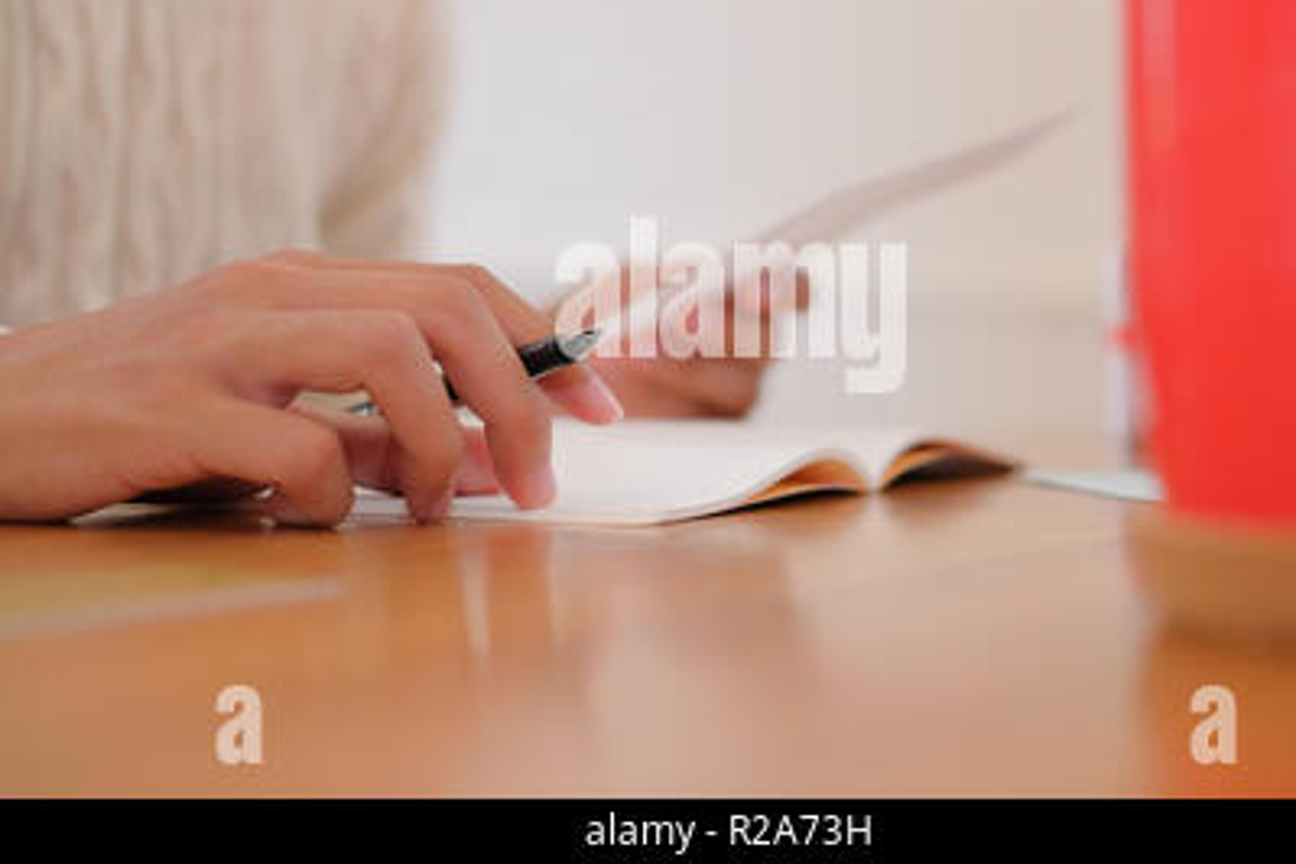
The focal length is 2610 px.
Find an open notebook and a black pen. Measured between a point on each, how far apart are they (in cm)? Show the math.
Open notebook: at (712, 472), depth ≈ 88.6 cm
Black pen: at (534, 358), depth ≈ 84.7 cm
Offset across the image ≈ 7.0 cm
Depth offset = 88.6 - 84.7 = 3.9 cm
Straight-line distance = √(offset across the image² + depth offset²) = √(7.0² + 3.9²) = 8.0 cm
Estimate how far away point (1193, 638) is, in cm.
59.6
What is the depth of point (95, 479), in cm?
81.2
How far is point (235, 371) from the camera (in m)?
0.80
